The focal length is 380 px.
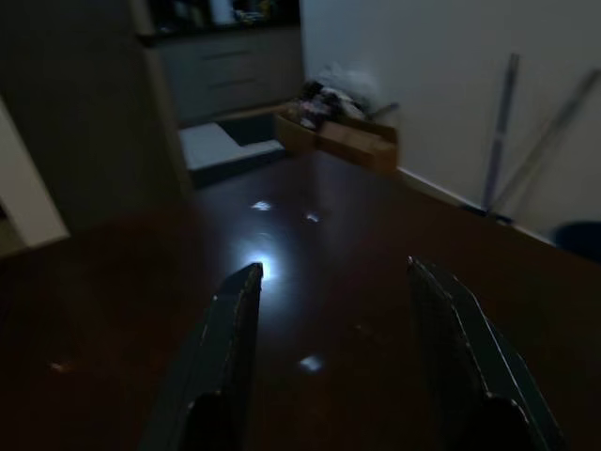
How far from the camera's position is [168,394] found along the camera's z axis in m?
0.07

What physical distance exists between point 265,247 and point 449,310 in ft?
1.27

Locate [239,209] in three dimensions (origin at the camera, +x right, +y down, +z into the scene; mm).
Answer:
(-90, -21, 545)

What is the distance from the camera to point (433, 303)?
3.58 inches

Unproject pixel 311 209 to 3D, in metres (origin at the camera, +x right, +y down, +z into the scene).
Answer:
(0.011, -0.020, 0.530)

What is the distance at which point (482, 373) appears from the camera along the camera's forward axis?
0.07 meters

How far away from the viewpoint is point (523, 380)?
0.225 ft

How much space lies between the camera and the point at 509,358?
0.236 feet

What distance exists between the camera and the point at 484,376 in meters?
0.07

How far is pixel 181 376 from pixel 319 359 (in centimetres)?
26.1

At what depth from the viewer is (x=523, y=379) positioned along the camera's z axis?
0.07 metres

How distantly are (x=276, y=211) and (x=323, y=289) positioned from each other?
0.575ft

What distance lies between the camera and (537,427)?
0.06 m

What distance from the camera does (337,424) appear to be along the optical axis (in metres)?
0.27

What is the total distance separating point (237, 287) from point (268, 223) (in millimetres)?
417

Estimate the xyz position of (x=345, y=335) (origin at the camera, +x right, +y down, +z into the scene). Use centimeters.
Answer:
(3.7, 9.8, 33.5)
